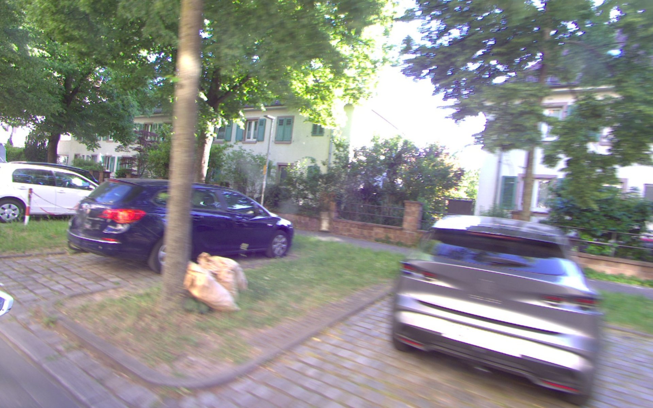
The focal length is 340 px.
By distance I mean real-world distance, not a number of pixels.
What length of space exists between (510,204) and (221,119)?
38.1 feet

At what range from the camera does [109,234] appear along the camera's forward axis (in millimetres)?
4801

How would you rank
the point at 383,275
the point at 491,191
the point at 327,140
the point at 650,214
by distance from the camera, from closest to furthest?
the point at 383,275 → the point at 650,214 → the point at 491,191 → the point at 327,140

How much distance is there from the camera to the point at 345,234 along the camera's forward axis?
43.0 feet

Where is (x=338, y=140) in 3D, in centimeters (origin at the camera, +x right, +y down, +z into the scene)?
(48, -312, 1502)

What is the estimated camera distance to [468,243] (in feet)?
10.1

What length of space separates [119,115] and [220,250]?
16989mm

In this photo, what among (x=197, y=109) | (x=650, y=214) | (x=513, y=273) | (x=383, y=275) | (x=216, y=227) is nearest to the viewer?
(x=513, y=273)

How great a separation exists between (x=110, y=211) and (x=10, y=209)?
18.9ft

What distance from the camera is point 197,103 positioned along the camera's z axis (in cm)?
349

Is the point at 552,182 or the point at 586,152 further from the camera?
the point at 552,182

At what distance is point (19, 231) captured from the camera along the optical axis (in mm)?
7298

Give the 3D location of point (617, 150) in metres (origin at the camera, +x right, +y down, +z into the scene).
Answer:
(6.18, -1.28, 7.15)

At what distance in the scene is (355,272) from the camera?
268 inches

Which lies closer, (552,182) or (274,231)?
(274,231)

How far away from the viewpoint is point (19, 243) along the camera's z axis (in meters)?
6.15

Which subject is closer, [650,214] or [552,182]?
[650,214]

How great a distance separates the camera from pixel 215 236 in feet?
20.2

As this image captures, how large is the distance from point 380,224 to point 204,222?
33.6ft

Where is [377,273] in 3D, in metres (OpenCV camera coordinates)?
(1.01, 1.20, 6.90)

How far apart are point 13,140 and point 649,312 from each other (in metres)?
53.9

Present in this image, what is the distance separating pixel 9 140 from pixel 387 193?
41.1 meters

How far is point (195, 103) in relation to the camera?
3455 millimetres
